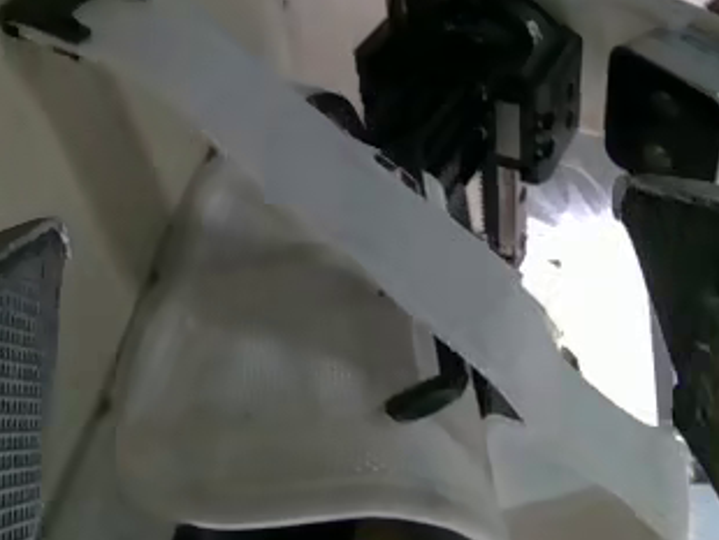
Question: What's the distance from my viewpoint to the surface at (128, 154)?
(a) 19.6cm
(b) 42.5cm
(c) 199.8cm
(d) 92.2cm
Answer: (a)

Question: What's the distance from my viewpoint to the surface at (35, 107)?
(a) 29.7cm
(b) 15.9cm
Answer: (b)

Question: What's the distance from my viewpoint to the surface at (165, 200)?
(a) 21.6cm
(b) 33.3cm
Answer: (a)

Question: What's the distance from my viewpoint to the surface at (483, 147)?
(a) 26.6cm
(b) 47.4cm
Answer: (a)

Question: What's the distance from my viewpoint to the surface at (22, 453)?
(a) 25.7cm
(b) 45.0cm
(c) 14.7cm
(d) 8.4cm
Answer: (d)

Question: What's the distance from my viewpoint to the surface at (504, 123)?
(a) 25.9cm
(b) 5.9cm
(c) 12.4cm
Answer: (a)

